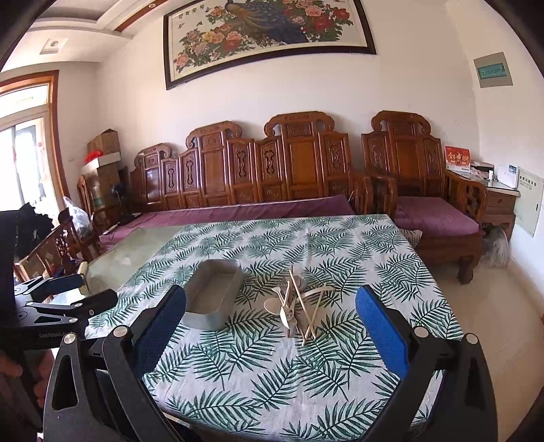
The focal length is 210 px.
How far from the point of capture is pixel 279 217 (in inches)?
48.71

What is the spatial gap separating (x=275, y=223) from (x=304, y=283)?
15.97 inches

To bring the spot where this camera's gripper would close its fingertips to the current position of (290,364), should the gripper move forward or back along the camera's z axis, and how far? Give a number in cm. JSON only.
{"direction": "forward", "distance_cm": 18.6}

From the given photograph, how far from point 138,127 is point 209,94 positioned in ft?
2.883

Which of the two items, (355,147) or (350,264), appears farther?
(355,147)

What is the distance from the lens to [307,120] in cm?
135.2

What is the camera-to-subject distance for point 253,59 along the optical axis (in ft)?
4.043

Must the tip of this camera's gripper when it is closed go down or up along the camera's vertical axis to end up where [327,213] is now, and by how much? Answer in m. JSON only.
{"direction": "up", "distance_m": 0.131}

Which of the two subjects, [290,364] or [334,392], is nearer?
[334,392]

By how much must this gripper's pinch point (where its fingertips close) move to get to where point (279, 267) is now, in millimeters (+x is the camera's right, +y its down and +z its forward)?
(25, 73, 470)

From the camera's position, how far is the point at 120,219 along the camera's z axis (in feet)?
5.487

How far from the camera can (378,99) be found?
119.6 centimetres

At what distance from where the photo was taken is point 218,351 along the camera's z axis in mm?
356

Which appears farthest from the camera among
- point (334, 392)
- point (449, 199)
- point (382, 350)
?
point (449, 199)

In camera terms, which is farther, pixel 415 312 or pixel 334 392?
pixel 415 312

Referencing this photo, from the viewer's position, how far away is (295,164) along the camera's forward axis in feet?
4.789

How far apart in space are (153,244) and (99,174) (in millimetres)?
1448

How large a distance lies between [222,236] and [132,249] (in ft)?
1.526

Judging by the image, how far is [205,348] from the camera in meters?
0.361

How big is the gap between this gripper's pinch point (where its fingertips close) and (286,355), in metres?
0.285

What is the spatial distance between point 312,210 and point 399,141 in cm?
87.1

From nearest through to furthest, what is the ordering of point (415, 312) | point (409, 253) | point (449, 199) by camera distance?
1. point (415, 312)
2. point (409, 253)
3. point (449, 199)

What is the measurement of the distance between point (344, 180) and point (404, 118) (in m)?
0.714

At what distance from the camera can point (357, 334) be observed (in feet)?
1.136

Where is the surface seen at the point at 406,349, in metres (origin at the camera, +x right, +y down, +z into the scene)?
(0.054, 0.048, 0.061)

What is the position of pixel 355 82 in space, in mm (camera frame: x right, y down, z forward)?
(634, -1099, 1182)

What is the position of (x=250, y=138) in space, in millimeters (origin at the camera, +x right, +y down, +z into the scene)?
(-154, -701, 1498)
